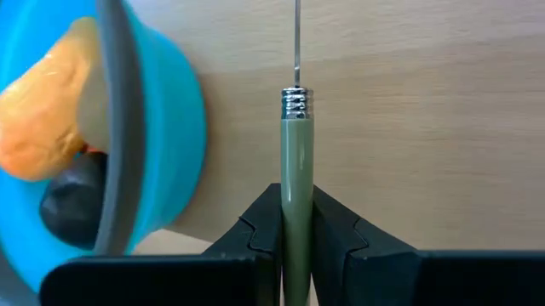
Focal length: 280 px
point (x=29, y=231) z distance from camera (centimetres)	17
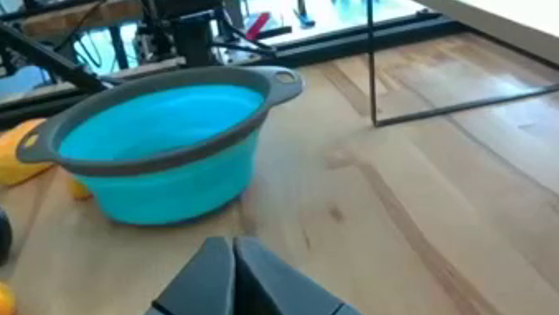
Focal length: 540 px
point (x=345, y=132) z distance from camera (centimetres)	54
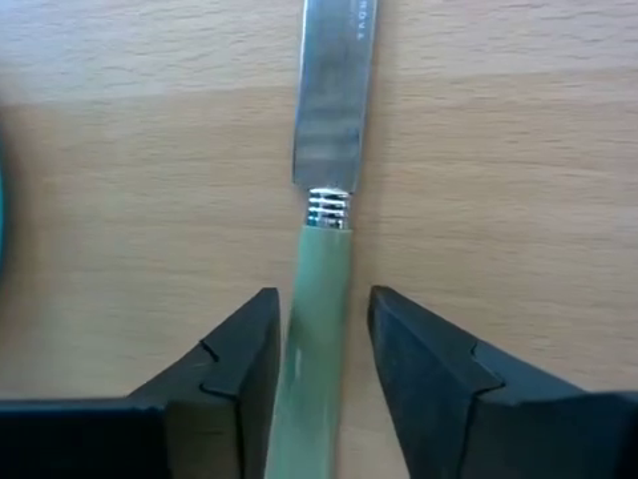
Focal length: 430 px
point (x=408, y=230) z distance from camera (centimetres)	11
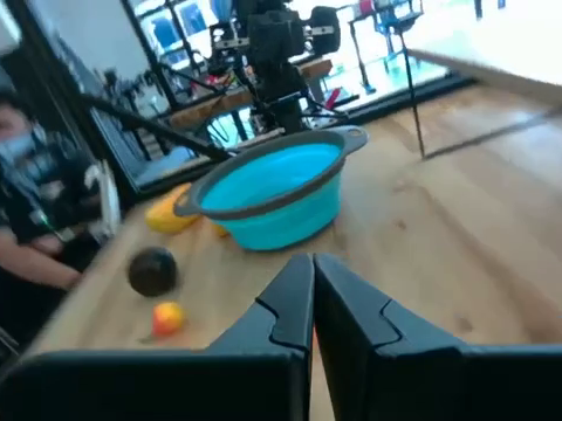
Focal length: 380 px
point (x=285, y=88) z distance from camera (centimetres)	69
